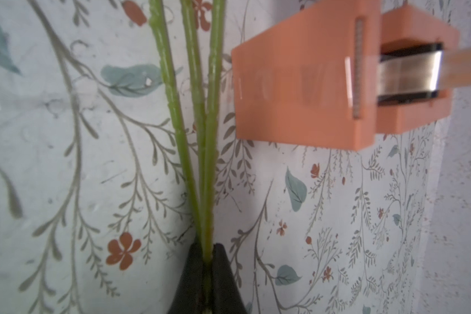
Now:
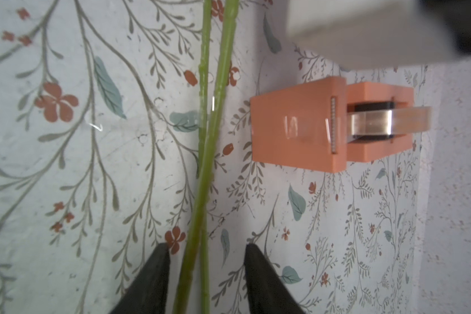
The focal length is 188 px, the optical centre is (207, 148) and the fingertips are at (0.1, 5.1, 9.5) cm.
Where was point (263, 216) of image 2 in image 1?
[253, 209]
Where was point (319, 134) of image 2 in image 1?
[333, 89]
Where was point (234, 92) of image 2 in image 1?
[207, 40]
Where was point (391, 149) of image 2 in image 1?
[429, 116]
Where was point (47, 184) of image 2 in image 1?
out of view
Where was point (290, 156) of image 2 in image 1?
[291, 128]
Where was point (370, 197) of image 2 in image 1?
[381, 178]
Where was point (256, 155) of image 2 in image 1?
[242, 130]
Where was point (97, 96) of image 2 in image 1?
out of view
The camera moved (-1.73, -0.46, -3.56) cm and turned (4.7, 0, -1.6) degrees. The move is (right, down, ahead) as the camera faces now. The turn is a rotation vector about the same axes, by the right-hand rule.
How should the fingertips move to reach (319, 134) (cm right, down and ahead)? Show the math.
Same point in image 1: (333, 89)
Lens distortion: small
With the camera's turn undone = (333, 89) rotated by (-4.7, 0, 1.6) degrees = (332, 109)
Parallax in y = 109 − 134 = -25 px
Pixels from centre = 109 − 148 = -39 px
Depth = (focal length × move down − pixels from centre × move ahead) ÷ parallax = (188 × (-0.46) − (-39) × (-3.56)) ÷ (-25) = (-86.48 − 138.84) ÷ (-25) = -225.32 ÷ (-25) = 9.0 cm
Right of the camera = (x − centre x) × depth ÷ focal length = (319 − 207) × 9.0 ÷ 188 = 5.4 cm
Down from the camera = (y − centre y) × depth ÷ focal length = (134 − 148) × 9.0 ÷ 188 = -0.7 cm
Offset = (right, down, depth) − fingertips = (5.4, -0.7, 9.0) − (0.1, 5.1, 9.5) = (5.3, -5.8, -0.5) cm
Between the fingers? no
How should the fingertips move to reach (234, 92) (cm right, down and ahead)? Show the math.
Same point in image 1: (207, 40)
Lens distortion: small
With the camera's turn undone = (207, 40) rotated by (-4.7, 0, 1.6) degrees = (210, 60)
Parallax in y = 60 − 92 = -32 px
Pixels from centre = 60 − 148 = -88 px
Depth = (focal length × move down − pixels from centre × move ahead) ÷ parallax = (188 × (-0.46) − (-88) × (-3.56)) ÷ (-32) = (-86.48 − 313.28) ÷ (-32) = -399.76 ÷ (-32) = 12.5 cm
Right of the camera ≈ 1.8 cm
Down from the camera ≈ -3.5 cm
Offset = (right, down, depth) − fingertips = (1.8, -3.5, 12.5) − (0.1, 5.1, 9.5) = (1.7, -8.6, 3.0) cm
Between the fingers? no
